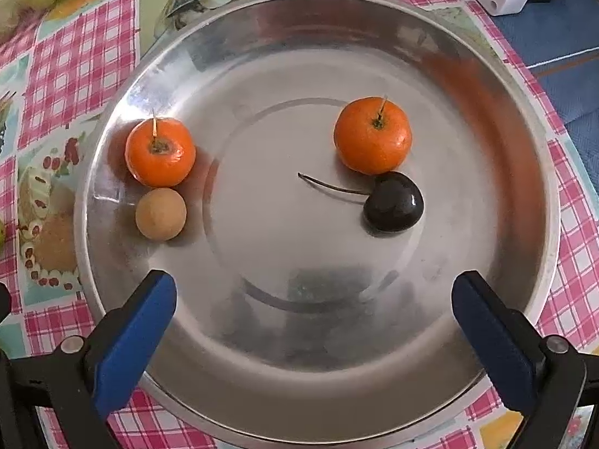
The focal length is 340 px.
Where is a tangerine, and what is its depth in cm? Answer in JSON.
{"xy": [372, 132], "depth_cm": 14.4}
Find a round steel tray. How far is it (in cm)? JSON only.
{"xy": [314, 337], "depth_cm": 14.4}
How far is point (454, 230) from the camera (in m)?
0.155
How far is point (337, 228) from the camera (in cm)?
16.2
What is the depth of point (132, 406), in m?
0.130
